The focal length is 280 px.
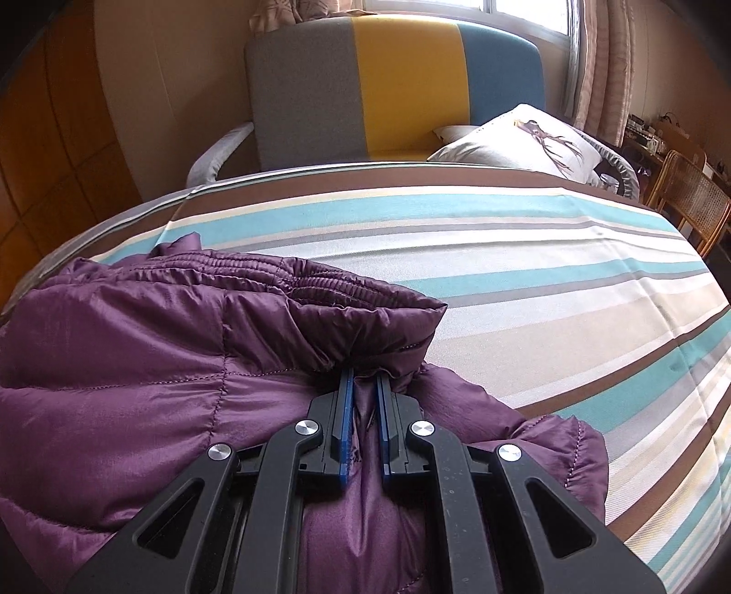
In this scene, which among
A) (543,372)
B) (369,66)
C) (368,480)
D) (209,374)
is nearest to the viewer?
(368,480)

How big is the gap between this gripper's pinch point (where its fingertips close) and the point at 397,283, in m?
0.072

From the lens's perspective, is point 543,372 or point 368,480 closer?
point 368,480

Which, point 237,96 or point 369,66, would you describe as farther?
point 237,96

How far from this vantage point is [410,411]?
0.092 meters

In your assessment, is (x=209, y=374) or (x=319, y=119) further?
(x=319, y=119)

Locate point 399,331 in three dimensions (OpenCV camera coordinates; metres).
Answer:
(0.013, 0.010, 0.114)

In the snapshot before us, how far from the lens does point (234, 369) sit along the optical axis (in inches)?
4.44

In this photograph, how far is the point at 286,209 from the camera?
0.231 m

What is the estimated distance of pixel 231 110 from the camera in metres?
0.962

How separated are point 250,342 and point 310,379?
1.23 inches

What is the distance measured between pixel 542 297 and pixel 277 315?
0.164 metres

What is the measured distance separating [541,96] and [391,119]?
663 millimetres

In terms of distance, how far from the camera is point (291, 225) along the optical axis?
0.216m

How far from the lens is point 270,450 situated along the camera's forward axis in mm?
66

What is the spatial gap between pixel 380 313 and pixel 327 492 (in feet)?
0.230

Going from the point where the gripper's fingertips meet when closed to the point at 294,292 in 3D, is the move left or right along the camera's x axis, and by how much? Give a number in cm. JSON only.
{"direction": "left", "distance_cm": 3.5}

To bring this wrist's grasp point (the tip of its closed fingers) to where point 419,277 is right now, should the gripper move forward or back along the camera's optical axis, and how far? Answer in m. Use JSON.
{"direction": "forward", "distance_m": 0.050}

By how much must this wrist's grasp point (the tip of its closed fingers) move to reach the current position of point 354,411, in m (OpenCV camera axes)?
(-0.006, 0.002, -0.031)

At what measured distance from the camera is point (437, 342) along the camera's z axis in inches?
5.86

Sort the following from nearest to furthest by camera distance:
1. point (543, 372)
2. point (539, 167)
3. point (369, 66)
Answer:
point (543, 372) < point (539, 167) < point (369, 66)

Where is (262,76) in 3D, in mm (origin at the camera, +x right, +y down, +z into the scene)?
(-355, -777, 661)

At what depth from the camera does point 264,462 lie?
2.43 inches

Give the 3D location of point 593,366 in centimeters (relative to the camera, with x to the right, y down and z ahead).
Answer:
(13.7, 3.6, 12.8)

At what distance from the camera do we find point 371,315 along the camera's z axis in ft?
0.369

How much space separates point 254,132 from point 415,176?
0.826 meters

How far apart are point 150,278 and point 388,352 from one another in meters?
0.142
